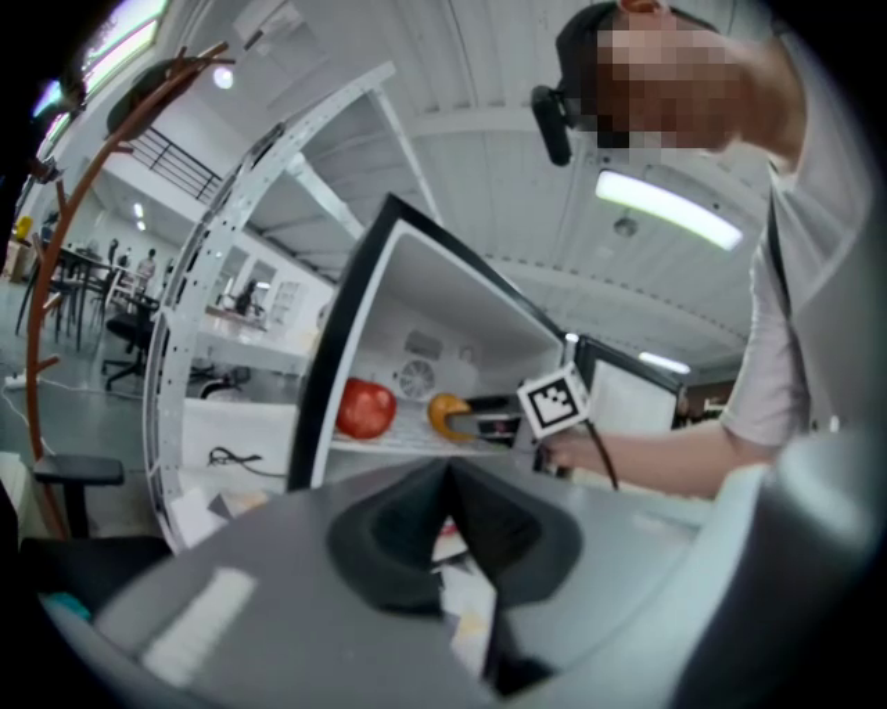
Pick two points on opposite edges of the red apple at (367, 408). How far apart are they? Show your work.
Actual span ≈ 6.7 cm
Opposite edges: (360, 439), (374, 382)
Apparent span = sqrt((374 - 360)^2 + (439 - 382)^2) = 59 px
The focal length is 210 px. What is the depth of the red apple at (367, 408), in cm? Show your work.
Distance = focal length * actual span / apparent span = 210 * 6.7 / 59 = 23.8 cm
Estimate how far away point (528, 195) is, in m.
1.58
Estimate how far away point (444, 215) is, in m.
2.00
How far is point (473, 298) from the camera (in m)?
0.30
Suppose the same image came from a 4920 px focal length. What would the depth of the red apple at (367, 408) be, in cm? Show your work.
Distance = focal length * actual span / apparent span = 4920 * 6.7 / 59 = 558.7 cm
